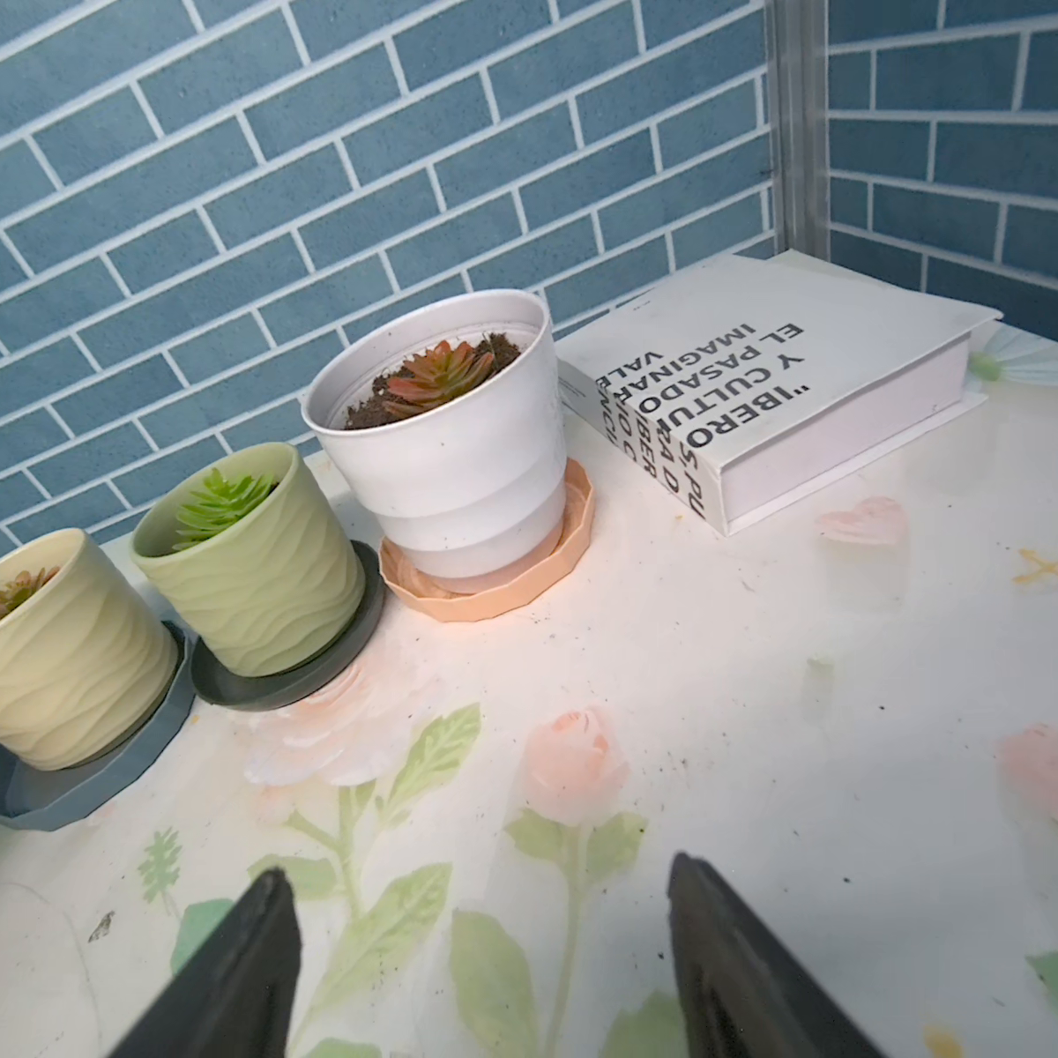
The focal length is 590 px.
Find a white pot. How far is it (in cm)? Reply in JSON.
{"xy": [456, 475], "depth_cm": 27.8}
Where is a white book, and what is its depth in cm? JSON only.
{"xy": [762, 372], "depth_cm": 33.9}
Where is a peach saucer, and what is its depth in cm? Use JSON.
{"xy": [420, 592], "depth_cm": 36.3}
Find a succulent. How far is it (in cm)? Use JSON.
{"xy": [227, 497], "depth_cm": 33.9}
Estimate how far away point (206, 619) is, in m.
0.328
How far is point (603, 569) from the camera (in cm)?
33.1
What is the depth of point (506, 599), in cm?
32.3
